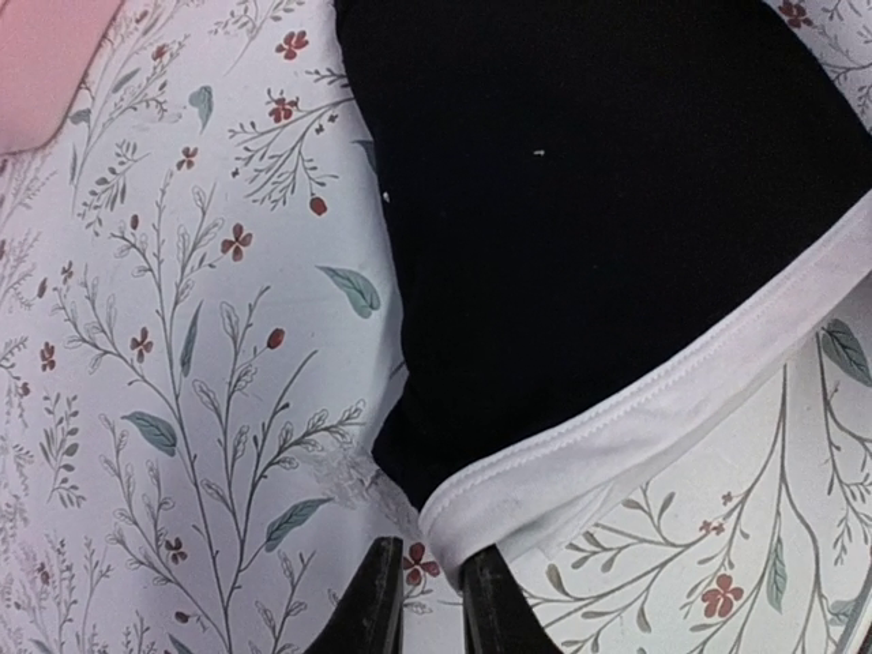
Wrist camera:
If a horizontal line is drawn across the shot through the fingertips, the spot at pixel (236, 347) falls above it.
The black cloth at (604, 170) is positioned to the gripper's right.
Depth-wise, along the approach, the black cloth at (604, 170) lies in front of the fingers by 0.076m.
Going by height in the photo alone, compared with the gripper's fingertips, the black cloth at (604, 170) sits higher.
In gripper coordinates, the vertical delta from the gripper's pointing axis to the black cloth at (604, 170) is 0.072m up.
